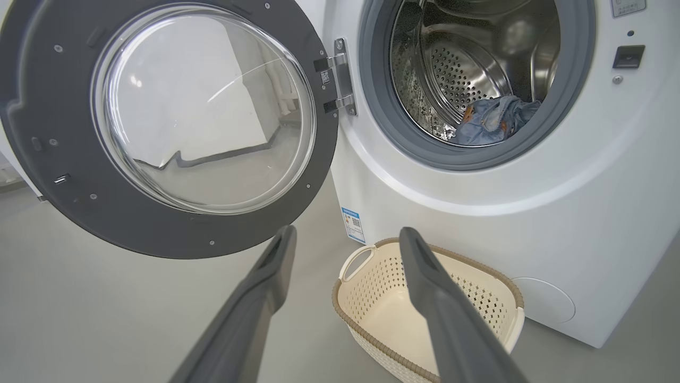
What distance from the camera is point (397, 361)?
1.120 feet

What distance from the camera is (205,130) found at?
0.368 m

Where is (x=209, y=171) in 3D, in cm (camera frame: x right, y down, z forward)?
(-19.6, -2.8, 38.6)

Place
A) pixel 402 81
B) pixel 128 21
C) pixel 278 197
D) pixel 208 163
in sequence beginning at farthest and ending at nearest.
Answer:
pixel 402 81, pixel 278 197, pixel 208 163, pixel 128 21

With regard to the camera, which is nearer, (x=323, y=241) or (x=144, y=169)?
(x=144, y=169)

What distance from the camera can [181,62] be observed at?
0.327 meters

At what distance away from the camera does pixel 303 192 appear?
500 millimetres

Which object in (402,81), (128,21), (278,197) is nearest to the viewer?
(128,21)

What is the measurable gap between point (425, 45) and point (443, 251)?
1.685 feet

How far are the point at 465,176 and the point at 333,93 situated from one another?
277 millimetres

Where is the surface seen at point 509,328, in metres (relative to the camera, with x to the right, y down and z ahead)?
(0.260, 0.212, 0.387)

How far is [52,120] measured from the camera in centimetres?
27.1

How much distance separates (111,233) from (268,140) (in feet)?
0.824

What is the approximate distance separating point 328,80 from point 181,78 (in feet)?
0.774

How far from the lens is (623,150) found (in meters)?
0.268

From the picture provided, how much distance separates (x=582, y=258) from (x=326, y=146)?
17.11 inches

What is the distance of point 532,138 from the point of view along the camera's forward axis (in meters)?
0.337

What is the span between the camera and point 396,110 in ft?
1.677

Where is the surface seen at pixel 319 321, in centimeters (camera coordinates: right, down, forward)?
(-4.4, 27.6, 54.4)

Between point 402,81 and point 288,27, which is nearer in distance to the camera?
point 288,27

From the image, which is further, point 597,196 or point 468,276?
point 468,276

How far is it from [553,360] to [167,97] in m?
0.697

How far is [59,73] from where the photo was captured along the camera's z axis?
26.5 centimetres
